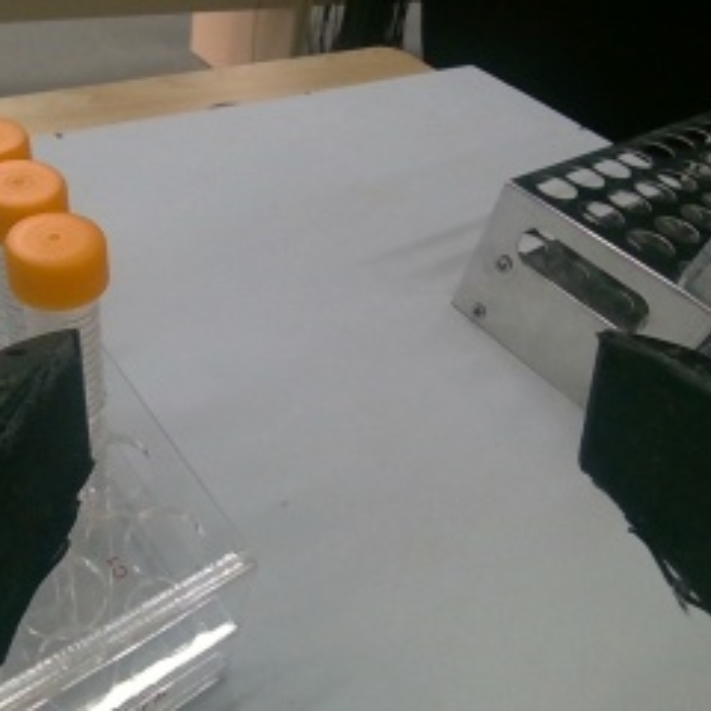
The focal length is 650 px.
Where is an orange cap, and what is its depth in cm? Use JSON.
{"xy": [54, 244], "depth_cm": 13.2}
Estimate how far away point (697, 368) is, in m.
0.079
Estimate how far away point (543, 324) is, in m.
0.297
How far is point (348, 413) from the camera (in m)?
0.274
